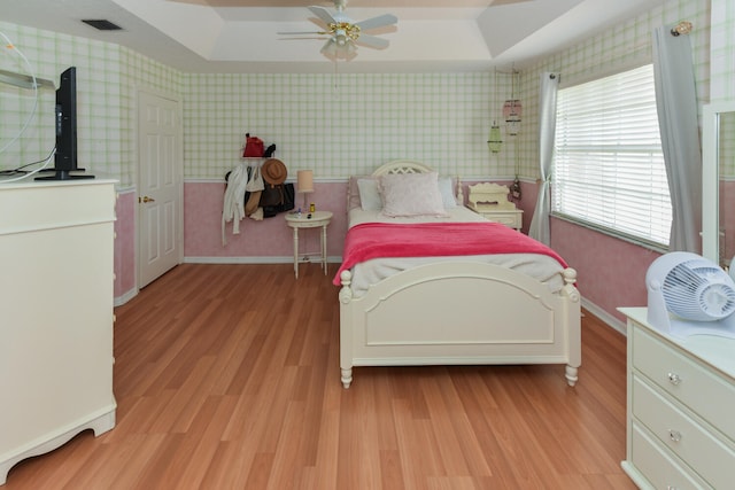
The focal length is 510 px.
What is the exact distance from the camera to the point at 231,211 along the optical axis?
244 inches

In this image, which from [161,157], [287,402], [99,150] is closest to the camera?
[287,402]

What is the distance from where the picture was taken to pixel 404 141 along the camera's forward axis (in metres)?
6.30

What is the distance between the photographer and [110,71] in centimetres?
455

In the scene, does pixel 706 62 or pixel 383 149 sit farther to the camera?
pixel 383 149

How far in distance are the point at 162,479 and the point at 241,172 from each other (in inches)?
175

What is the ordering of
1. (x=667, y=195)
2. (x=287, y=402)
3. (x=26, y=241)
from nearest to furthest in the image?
(x=26, y=241), (x=287, y=402), (x=667, y=195)

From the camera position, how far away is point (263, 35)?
536 centimetres

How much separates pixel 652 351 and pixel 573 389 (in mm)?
1146

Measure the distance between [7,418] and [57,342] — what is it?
340mm

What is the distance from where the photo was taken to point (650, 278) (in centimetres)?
189

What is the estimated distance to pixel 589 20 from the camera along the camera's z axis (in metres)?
3.85

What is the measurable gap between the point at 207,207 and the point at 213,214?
110 millimetres

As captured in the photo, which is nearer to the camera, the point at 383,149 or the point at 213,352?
the point at 213,352

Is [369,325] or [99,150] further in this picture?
[99,150]

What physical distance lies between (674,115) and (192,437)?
10.7 ft

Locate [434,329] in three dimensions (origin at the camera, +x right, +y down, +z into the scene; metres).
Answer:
(0.40, 0.50, 3.03)

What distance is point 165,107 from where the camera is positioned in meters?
5.72

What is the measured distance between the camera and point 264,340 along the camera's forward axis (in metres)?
3.81

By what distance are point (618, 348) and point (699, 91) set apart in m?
1.74

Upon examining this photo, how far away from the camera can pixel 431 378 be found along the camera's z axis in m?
3.13

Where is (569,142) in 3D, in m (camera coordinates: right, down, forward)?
(1.94, -0.98, 4.90)

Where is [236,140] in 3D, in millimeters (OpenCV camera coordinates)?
(-1620, -1288, 6289)
